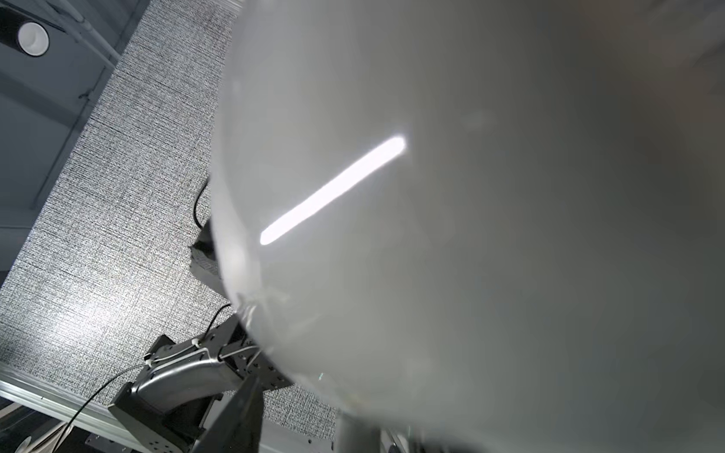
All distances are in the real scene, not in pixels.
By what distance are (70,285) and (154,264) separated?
0.199 meters

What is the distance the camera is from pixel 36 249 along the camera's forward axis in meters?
0.629

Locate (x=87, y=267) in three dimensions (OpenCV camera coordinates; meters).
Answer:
(-0.687, 0.097, 0.653)

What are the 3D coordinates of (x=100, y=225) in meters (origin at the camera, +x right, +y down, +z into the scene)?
(-0.663, -0.002, 0.663)

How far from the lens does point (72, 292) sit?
64.3cm

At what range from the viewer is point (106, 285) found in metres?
0.661

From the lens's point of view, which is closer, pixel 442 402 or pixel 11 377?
pixel 442 402

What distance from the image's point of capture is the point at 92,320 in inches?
25.58

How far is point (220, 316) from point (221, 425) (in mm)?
739

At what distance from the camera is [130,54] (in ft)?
2.289

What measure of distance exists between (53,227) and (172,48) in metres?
0.528

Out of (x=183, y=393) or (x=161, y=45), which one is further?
(x=161, y=45)

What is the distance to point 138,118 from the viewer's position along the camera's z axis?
0.695m

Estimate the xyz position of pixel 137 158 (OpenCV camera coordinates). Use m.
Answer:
(-0.586, -0.166, 0.690)

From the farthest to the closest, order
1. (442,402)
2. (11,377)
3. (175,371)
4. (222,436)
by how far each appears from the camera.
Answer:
1. (11,377)
2. (175,371)
3. (442,402)
4. (222,436)

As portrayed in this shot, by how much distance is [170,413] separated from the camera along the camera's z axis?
313 millimetres

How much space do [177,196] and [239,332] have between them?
0.584 meters

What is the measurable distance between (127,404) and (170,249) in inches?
18.81

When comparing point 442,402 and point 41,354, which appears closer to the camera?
point 442,402

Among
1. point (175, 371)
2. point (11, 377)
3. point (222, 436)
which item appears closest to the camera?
point (222, 436)

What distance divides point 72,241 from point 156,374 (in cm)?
61.6

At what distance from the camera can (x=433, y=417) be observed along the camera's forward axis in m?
0.073

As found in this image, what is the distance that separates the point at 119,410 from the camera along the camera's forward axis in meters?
0.298
